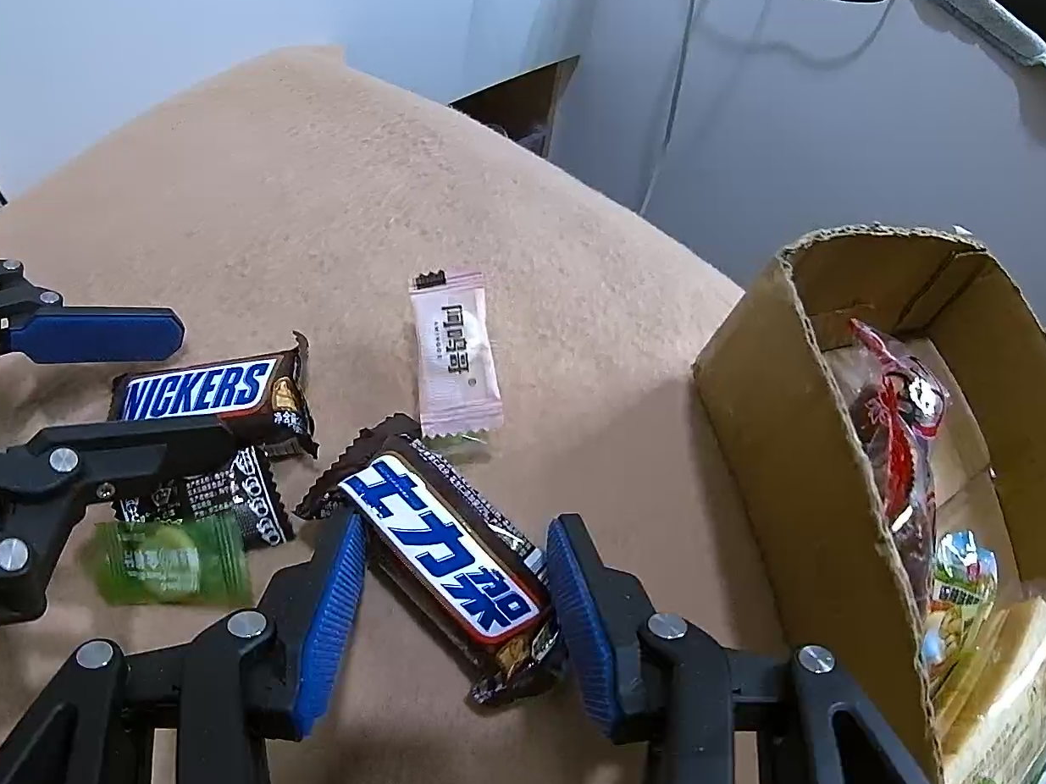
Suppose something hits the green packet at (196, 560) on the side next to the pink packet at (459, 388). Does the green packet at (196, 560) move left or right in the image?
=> left
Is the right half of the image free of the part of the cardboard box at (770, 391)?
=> no
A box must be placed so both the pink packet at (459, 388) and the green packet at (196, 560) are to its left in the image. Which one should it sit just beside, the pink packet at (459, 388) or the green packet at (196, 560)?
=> the pink packet
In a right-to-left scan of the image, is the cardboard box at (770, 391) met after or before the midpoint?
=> before
